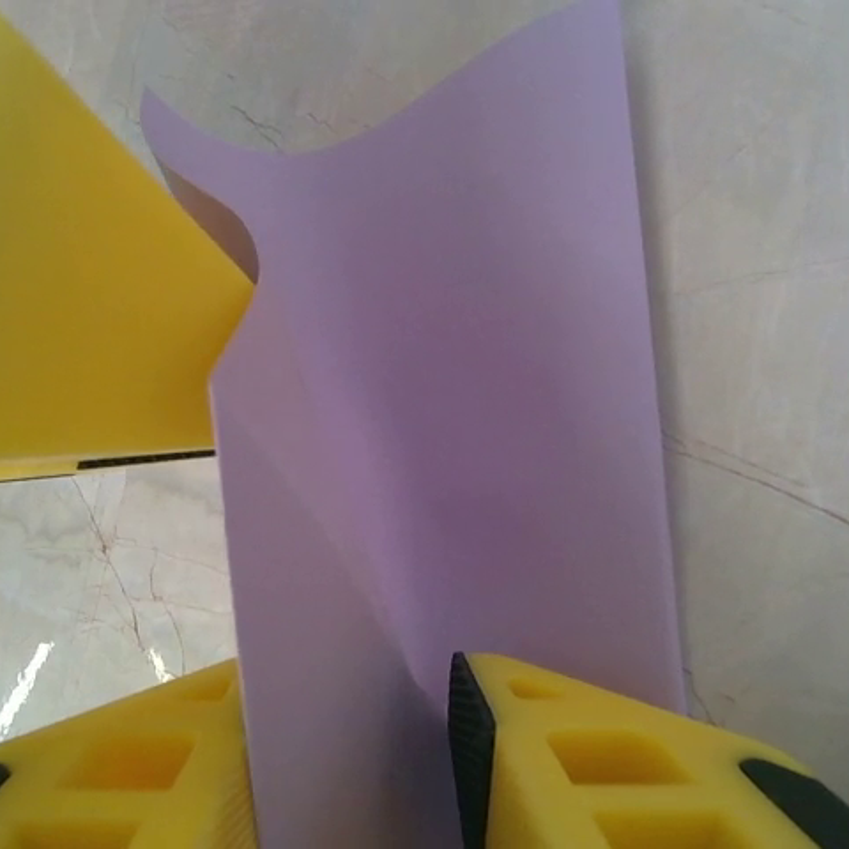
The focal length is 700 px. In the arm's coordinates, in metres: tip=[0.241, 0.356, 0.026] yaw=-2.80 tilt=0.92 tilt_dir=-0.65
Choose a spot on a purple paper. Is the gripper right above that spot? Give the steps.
Purple paper: pixel (434, 397)
Going straight down, the gripper lands at: (368, 688)
Gap right in the image ≈ 0.006 m
Gap up in the image ≈ 0.043 m
Image right, in the arm's axes = (cos(yaw), sin(yaw)) = (cos(-2.80), sin(-2.80)) = (-0.942, -0.335)
Image up, in the arm's axes = (-sin(yaw), cos(yaw)) = (0.335, -0.942)
Move = gap right × image right + gap up × image up = 0.006 × (-0.942, -0.335) + 0.043 × (0.335, -0.942) = (0.009, -0.043) m
Goal = tip + move = (0.241, 0.356) + (0.009, -0.043) = (0.250, 0.313) m
Length of the move = √(0.009² + (-0.043)²) = 0.044 m
Lined up (within 0.02 m)? 0.044 ≥ 0.02, so no
